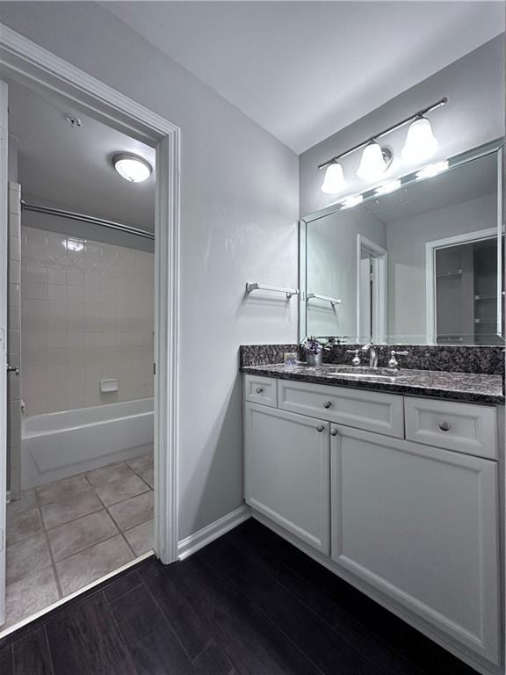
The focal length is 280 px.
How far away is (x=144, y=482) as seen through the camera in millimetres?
2053

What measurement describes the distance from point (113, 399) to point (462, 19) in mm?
3653

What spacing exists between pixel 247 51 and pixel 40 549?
2.61 metres

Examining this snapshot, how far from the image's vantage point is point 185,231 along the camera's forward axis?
4.54 feet

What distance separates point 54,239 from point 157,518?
2.66 meters

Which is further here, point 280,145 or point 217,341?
point 280,145

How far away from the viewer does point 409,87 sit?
4.89ft

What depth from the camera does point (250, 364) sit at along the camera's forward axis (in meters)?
1.65

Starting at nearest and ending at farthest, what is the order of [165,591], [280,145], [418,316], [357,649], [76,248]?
[357,649] < [165,591] < [418,316] < [280,145] < [76,248]

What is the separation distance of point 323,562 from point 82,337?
279 centimetres

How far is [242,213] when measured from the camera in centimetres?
165

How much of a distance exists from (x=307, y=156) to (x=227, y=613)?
2.55 m

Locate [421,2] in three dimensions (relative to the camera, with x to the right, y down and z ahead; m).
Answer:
(0.67, -1.34, 1.12)

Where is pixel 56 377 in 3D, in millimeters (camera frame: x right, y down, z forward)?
(-1884, 383, 2682)

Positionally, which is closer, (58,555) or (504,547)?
(504,547)

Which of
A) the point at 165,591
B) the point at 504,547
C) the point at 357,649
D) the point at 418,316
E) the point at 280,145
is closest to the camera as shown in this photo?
the point at 504,547

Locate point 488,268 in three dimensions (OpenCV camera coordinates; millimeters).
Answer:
(1129, -330, 1338)

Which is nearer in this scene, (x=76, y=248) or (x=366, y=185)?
(x=366, y=185)

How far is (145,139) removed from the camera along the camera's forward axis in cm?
132

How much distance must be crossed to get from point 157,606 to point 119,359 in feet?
8.07

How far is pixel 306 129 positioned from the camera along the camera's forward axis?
178 cm

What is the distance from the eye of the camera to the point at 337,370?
65.2 inches

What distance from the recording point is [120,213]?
2.87m
